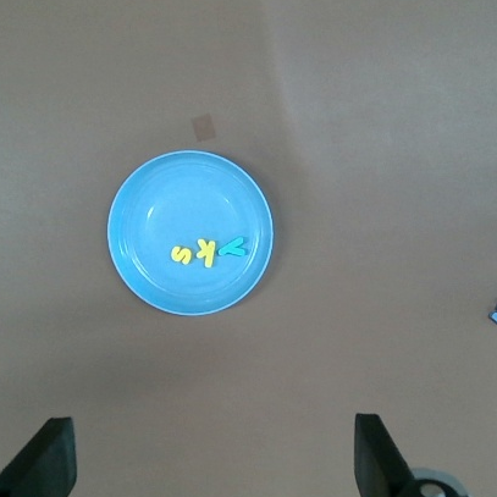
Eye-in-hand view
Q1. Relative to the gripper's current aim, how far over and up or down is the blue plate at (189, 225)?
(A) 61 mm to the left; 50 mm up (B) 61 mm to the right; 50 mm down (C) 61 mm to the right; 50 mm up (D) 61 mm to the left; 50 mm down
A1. A

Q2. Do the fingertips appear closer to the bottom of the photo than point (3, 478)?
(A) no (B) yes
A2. A

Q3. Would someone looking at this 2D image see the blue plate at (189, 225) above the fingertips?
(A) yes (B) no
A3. A

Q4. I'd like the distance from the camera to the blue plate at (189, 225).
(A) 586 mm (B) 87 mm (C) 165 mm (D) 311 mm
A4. A

